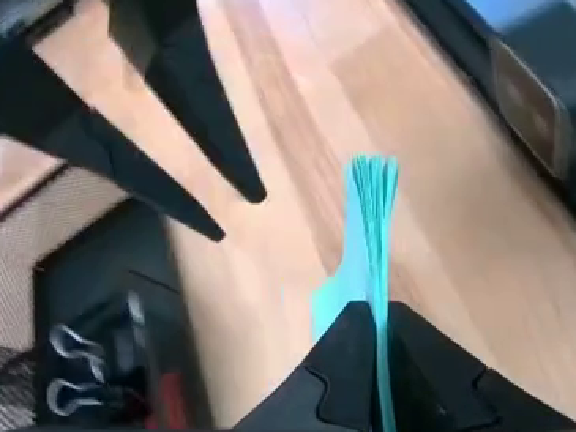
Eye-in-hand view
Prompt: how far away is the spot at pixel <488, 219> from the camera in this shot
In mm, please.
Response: ~204 mm.

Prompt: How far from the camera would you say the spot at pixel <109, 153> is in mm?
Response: ~150 mm.

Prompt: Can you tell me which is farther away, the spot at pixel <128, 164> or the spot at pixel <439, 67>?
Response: The spot at pixel <439, 67>.

